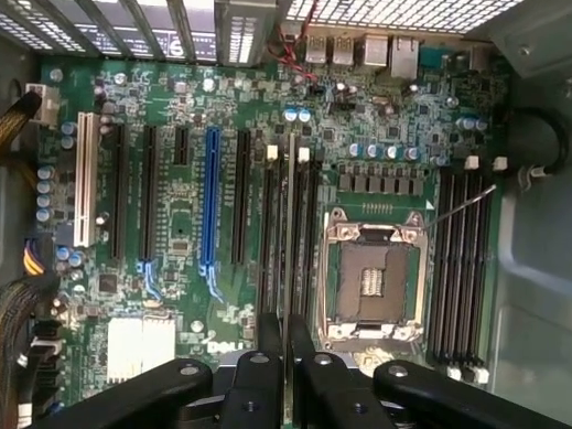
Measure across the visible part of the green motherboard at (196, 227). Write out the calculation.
Actual size ≈ 26.9 cm
Endpoints: (39, 231), (429, 222)
Apparent size = √((429 - 39)² + (231 - 222)²) = 390 px
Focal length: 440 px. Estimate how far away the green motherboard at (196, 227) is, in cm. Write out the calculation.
Depth = focal length · actual size / apparent size = 440 · 26.9 / 390 = 30.3 cm
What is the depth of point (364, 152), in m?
0.30
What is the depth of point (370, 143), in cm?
30.1
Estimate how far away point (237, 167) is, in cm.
28.9
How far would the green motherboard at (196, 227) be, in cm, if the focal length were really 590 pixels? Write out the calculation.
Depth = focal length · actual size / apparent size = 590 · 26.9 / 390 = 40.7 cm
